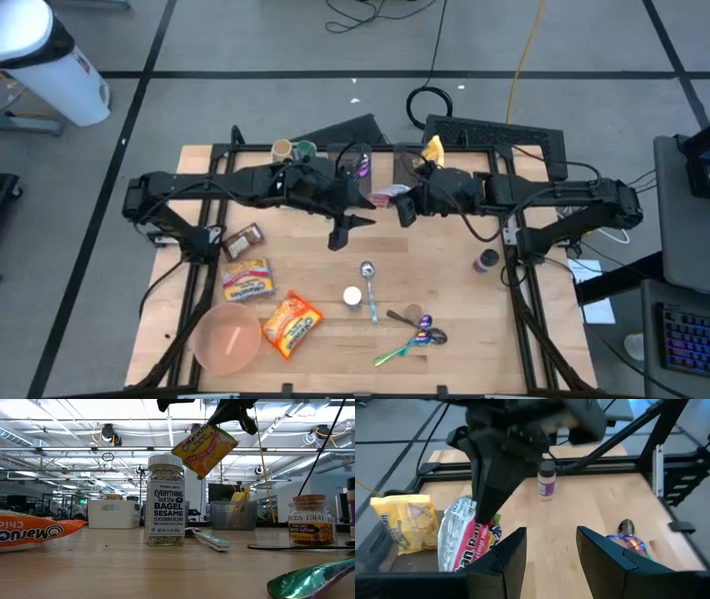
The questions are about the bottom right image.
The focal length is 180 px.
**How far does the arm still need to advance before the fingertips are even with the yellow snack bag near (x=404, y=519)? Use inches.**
Roughly 9.2 in.

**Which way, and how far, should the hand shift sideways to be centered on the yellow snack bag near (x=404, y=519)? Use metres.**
About 0.278 m to the left, I think.

